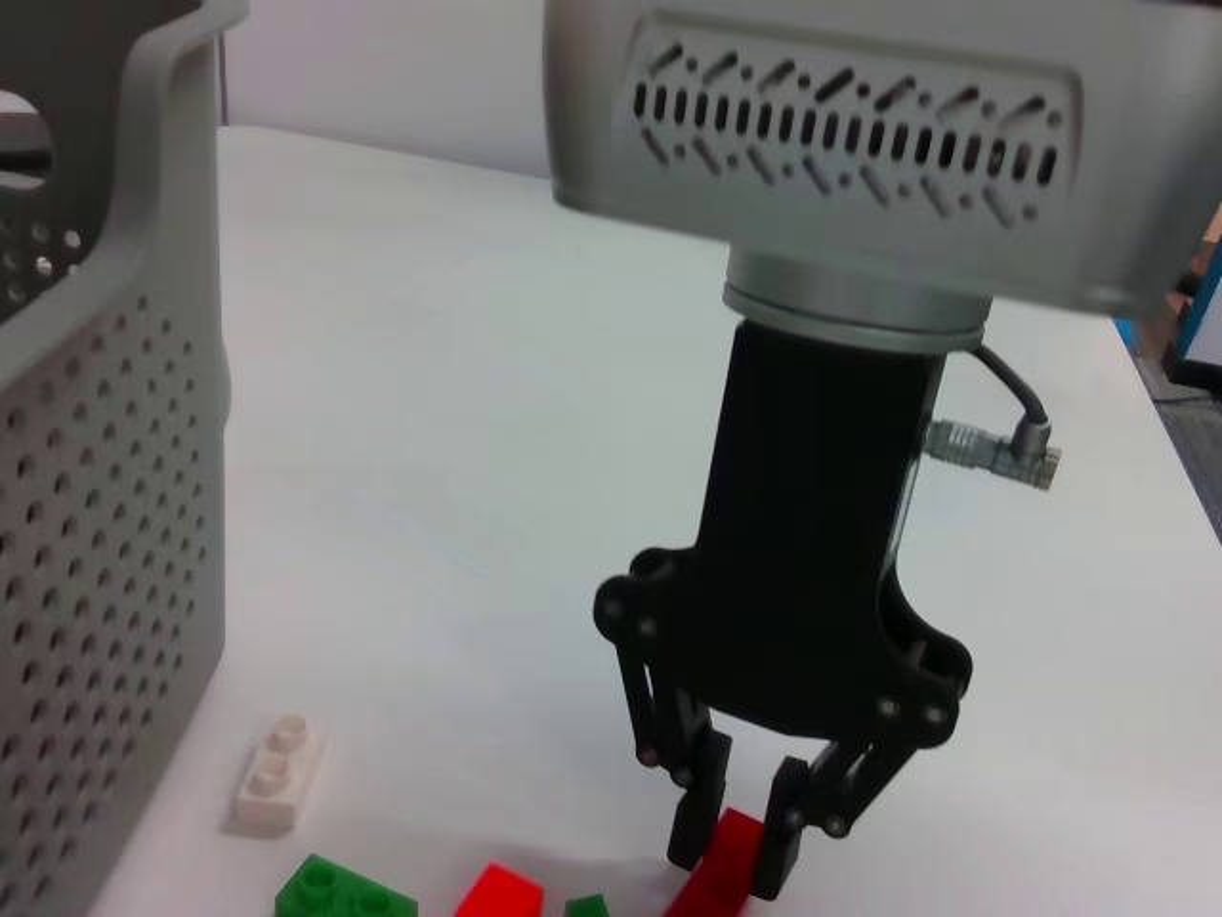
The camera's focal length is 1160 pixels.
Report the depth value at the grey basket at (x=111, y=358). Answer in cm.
23.5 cm.
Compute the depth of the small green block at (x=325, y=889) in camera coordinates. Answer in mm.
283 mm.
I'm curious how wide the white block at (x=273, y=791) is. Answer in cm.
1.6 cm.
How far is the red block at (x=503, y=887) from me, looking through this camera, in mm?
280 mm.
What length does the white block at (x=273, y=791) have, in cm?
3.2 cm.
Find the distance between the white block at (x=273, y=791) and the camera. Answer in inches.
12.1 in.
